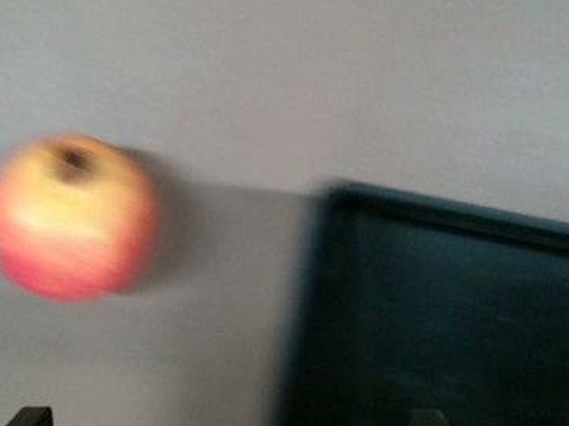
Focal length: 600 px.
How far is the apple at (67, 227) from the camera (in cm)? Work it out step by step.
True span ≈ 7.5 cm
Opposite edges: (67, 134), (67, 299)
Apparent span = 299 - 134 = 165 px
Distance = focal length × true span / apparent span = 600 × 7.5 / 165 = 27.3 cm
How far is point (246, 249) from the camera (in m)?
0.330
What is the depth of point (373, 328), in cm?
33.1
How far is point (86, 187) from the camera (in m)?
0.259
